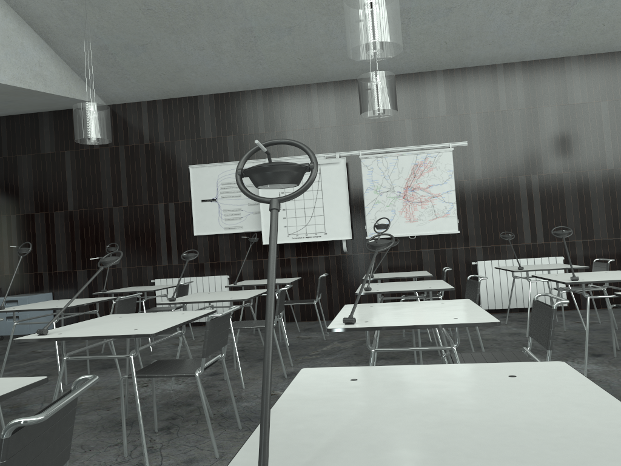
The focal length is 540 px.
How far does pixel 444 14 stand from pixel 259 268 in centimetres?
394

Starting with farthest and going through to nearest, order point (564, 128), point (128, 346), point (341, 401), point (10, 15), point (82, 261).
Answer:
1. point (82, 261)
2. point (564, 128)
3. point (10, 15)
4. point (128, 346)
5. point (341, 401)

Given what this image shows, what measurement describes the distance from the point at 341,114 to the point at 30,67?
3.83 m

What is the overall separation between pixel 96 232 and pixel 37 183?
3.89 feet

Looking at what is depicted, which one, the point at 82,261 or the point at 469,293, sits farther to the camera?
the point at 82,261

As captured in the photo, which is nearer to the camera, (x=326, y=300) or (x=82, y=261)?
(x=326, y=300)

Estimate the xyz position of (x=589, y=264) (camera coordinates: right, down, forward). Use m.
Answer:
(3.53, 0.40, 6.81)

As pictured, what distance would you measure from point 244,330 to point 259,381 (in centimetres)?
275

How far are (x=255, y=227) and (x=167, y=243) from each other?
1301 mm

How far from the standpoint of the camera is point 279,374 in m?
4.31

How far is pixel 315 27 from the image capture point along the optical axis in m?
6.38

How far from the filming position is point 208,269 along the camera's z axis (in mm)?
7511

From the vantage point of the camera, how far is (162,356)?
5.41 m

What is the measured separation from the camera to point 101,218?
7.75 metres

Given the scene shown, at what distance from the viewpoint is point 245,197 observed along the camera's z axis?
7.43 m

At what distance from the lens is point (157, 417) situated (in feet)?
11.1

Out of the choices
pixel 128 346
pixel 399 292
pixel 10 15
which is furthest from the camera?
pixel 10 15

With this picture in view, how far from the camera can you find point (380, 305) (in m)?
2.96

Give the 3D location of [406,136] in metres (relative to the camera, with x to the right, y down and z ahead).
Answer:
(1.28, -1.29, 7.19)

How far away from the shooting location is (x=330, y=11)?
20.1 feet

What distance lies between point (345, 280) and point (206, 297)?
320 cm

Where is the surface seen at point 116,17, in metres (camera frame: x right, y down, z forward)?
(-2.22, -2.46, 6.15)

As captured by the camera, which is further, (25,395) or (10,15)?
(10,15)
